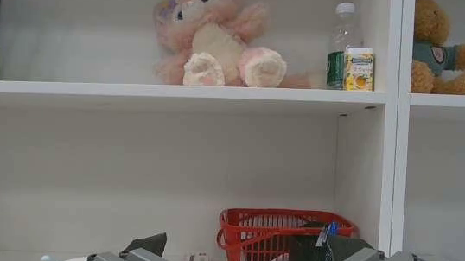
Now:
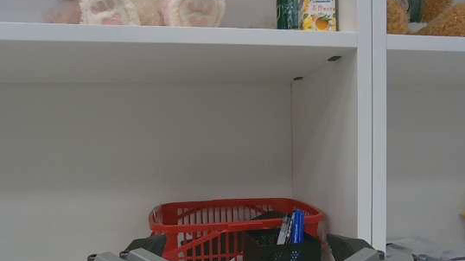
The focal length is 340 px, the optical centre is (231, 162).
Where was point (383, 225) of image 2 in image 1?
[400, 240]
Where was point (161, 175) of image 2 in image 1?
[227, 186]
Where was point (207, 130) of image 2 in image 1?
[266, 153]
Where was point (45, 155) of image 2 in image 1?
[143, 165]
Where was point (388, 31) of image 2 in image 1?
[413, 90]
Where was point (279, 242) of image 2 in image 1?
[317, 245]
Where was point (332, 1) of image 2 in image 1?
[370, 64]
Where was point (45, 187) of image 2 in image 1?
[142, 189]
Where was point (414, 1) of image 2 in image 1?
[449, 52]
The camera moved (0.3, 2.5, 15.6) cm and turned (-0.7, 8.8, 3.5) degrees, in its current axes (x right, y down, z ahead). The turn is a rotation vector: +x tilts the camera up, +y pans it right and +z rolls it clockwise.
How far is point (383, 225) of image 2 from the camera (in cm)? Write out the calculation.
Match in image 1: (400, 240)
Lens distortion: small
Without the rotation = (400, 240) rotated by (0.7, -8.8, -3.5) degrees = (343, 223)
Shift in x = 343 - 383 = -40 px
Pixels from centre = 343 - 231 = 112 px
Depth = (focal length · move right - pixels from centre · move ahead) / shift = (340 · 0.3 - 112 · 15.6) / (-40) = (102 - 1747.2) / (-40) = -1645.2 / (-40) = 41.1 cm
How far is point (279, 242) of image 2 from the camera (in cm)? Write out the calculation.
Match in image 1: (317, 245)
Lens distortion: small
Without the rotation = (317, 245) rotated by (0.7, -8.8, -3.5) degrees = (268, 235)
Shift in x = 268 - 279 = -11 px
Pixels from centre = 268 - 231 = 37 px
Depth = (focal length · move right - pixels from centre · move ahead) / shift = (340 · 0.3 - 37 · 15.6) / (-11) = (102 - 577.2) / (-11) = -475.2 / (-11) = 43.2 cm
